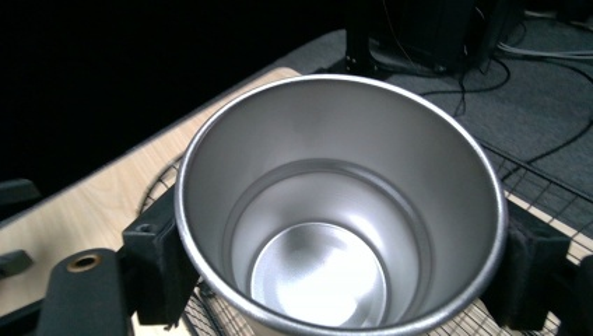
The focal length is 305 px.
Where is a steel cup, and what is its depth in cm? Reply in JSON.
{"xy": [340, 203], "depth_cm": 11.3}
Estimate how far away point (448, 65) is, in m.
1.502
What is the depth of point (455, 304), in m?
0.050
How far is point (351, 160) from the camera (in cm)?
10.2
